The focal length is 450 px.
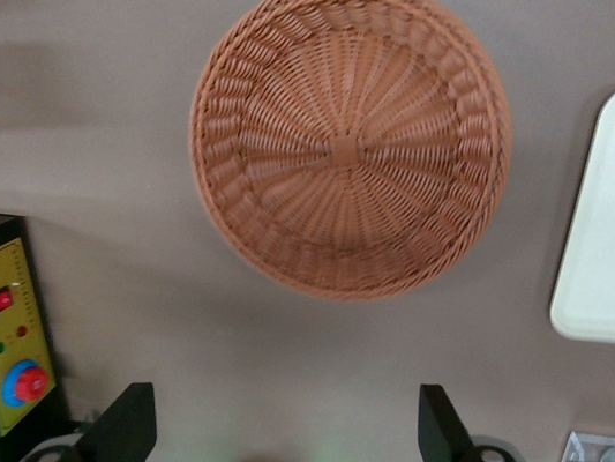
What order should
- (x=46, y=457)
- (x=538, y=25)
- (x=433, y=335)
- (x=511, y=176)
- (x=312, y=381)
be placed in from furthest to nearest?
1. (x=312, y=381)
2. (x=433, y=335)
3. (x=511, y=176)
4. (x=538, y=25)
5. (x=46, y=457)

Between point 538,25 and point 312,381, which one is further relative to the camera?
point 312,381

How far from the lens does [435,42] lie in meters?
0.38

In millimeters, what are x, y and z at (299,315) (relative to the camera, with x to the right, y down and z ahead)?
(-9, 103, 543)

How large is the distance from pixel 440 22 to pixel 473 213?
16.6cm

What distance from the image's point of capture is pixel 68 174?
53.1 centimetres

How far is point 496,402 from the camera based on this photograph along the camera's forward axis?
0.54m

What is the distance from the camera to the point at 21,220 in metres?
0.56

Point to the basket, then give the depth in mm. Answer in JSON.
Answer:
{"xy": [350, 136], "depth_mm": 443}

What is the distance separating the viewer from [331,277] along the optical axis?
0.47m

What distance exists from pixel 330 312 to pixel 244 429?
238 mm

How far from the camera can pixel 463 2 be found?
1.297ft

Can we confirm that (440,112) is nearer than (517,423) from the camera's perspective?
Yes

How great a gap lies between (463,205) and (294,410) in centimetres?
36.1

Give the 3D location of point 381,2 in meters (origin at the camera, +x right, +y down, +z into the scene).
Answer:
(0.059, -0.181, 0.359)

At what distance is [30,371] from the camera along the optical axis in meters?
0.57

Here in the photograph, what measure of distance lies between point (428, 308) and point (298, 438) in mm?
274

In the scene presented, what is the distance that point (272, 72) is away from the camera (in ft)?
1.43
